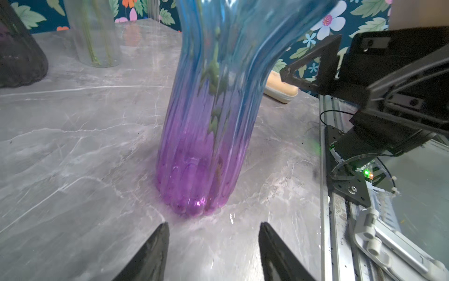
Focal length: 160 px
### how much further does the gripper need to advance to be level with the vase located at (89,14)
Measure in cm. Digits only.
31.1

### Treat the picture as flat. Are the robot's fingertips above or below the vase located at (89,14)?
below

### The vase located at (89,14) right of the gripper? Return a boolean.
false

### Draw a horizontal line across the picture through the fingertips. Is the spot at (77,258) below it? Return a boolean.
true

